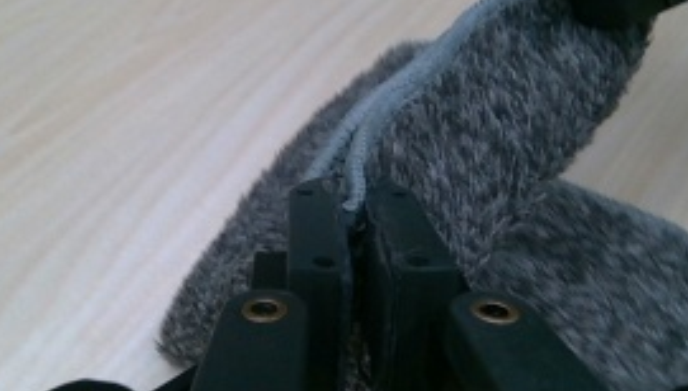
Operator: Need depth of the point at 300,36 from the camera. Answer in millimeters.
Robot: 268 mm.
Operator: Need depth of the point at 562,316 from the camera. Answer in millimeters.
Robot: 190 mm.
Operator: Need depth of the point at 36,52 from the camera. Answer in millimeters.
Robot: 254 mm.
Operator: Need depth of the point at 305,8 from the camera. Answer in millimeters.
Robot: 281 mm.
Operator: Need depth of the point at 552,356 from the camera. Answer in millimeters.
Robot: 63 mm.
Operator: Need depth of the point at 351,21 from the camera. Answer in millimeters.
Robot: 276 mm.
